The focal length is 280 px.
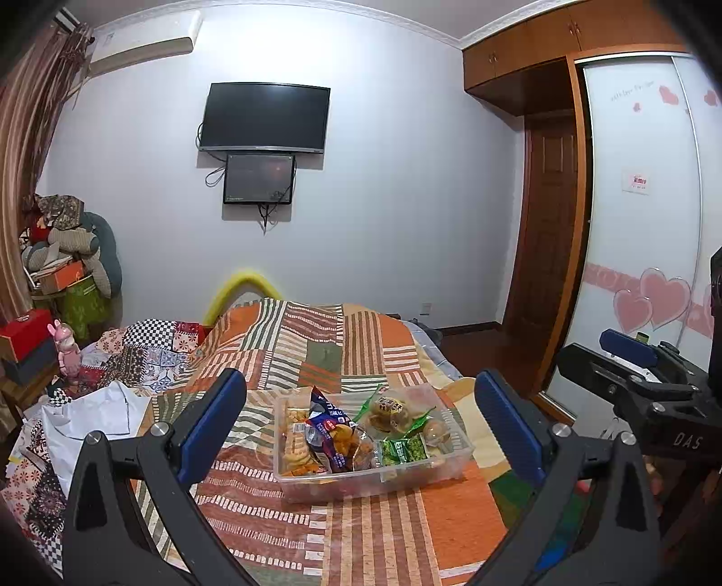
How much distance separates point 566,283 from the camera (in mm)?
1112

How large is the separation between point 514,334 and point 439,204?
130.8cm

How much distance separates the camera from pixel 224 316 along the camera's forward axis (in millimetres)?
876

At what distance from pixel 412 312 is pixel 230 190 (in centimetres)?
149.8

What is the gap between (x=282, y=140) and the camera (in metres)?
1.34

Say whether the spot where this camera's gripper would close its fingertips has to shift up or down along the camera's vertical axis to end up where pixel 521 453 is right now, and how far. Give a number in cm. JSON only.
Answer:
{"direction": "down", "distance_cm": 2.0}

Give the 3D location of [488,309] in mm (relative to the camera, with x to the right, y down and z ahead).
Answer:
(1161, 158, 2352)

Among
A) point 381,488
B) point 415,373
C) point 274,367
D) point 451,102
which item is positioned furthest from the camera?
point 451,102

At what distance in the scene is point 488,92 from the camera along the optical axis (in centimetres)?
156.2

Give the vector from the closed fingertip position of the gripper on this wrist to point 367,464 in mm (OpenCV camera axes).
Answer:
(7, 179, 165)

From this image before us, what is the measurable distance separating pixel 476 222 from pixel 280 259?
1.50 meters

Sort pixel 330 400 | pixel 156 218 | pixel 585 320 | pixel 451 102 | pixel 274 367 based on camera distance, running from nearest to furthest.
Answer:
pixel 330 400, pixel 274 367, pixel 585 320, pixel 156 218, pixel 451 102

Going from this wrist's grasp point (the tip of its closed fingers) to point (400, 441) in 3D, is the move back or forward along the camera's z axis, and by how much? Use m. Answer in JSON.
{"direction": "forward", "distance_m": 0.185}

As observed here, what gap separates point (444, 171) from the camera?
1.80 meters

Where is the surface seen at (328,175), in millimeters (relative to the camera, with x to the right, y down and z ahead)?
(-202, -696, 1554)

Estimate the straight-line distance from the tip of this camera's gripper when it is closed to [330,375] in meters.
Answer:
0.62

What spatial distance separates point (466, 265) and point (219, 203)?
5.994 ft

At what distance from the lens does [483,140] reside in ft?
6.01

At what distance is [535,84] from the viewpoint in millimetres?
1206

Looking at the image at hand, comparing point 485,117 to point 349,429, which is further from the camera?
point 485,117

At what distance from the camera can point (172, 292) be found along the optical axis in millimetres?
1413

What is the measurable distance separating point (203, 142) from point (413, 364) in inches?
59.52

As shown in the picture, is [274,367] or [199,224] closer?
[274,367]

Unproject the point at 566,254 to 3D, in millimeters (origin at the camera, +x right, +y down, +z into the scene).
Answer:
(1512, -280, 1638)

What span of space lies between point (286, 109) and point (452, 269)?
162.0 centimetres

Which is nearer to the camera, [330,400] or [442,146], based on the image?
[330,400]

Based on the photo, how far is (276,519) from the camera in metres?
0.24
